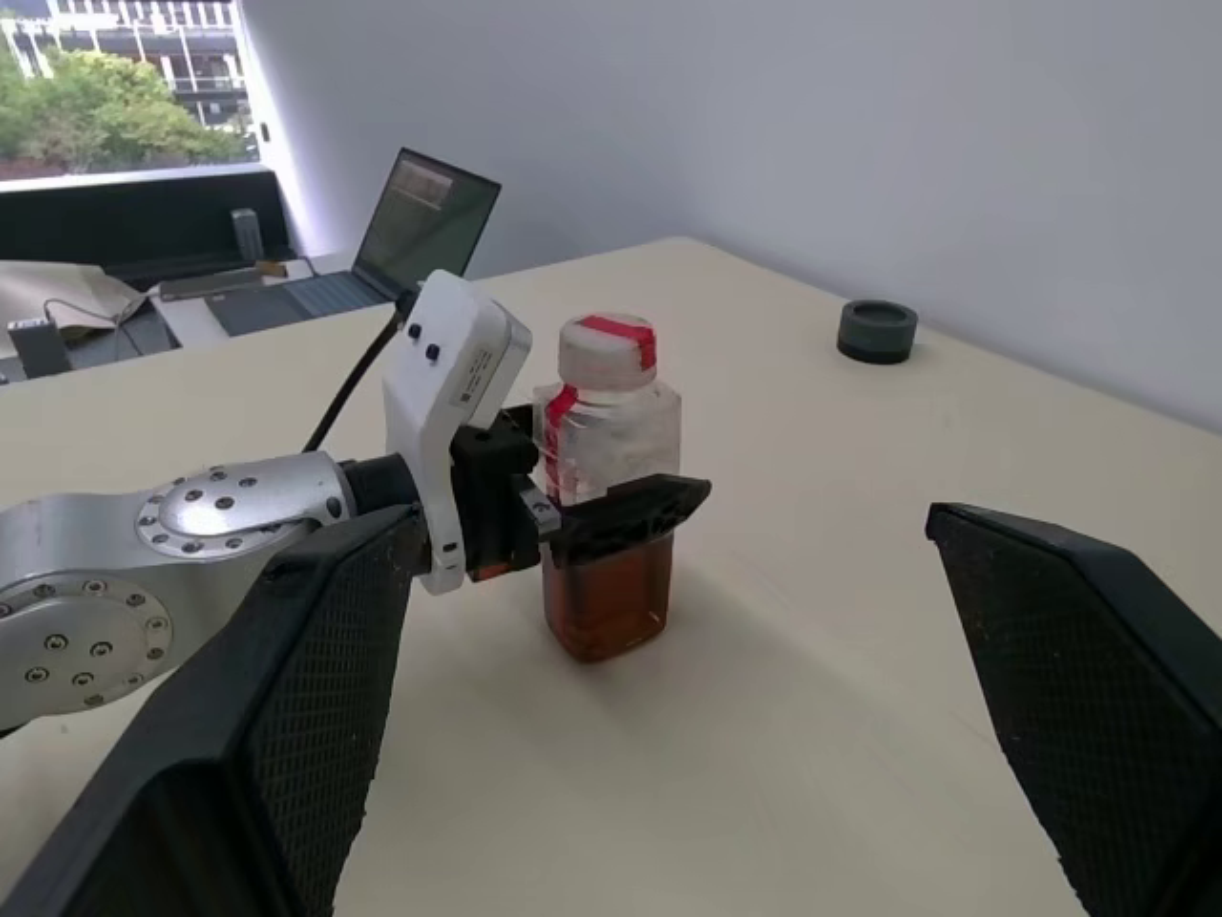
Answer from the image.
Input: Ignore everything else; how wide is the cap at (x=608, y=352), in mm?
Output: Roughly 37mm.
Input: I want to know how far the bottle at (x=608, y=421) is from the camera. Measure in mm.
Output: Estimated at 289mm.
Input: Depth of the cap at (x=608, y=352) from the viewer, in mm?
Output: Estimated at 283mm.
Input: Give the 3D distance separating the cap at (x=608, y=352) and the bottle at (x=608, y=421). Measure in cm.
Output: Somewhere around 2.6cm.
